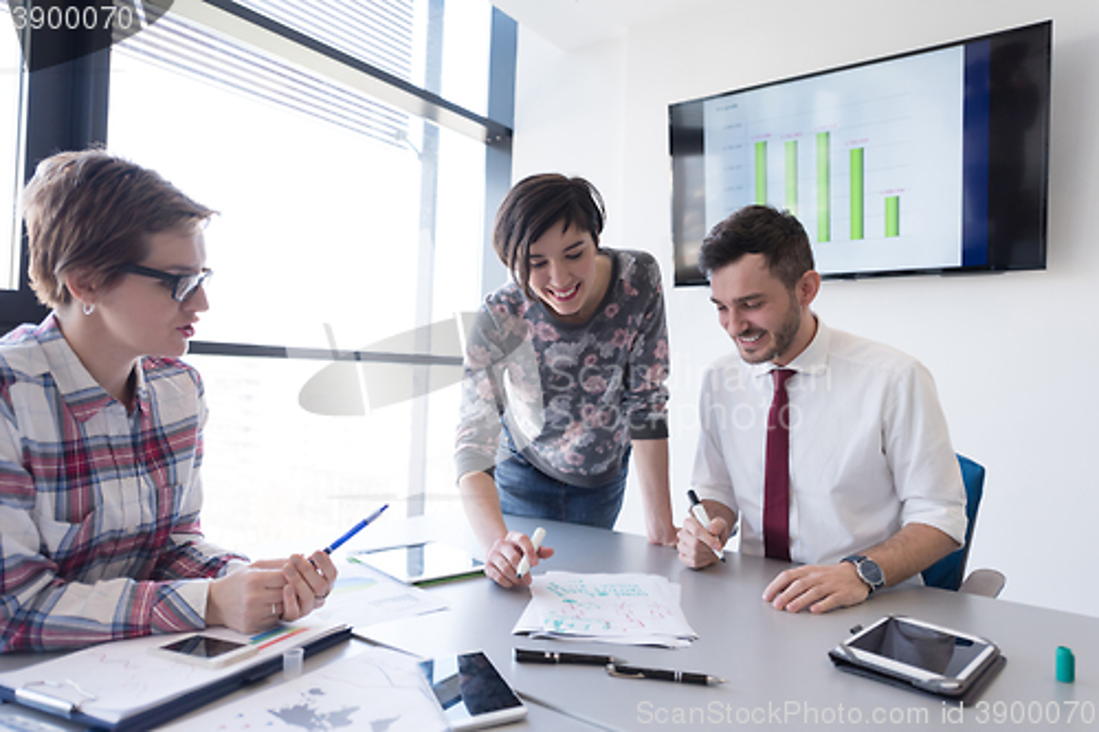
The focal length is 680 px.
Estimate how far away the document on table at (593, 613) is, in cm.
109.1
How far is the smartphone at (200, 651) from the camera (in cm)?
83.9
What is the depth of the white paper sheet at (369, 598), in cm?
111.0
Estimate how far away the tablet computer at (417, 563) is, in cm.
133.3
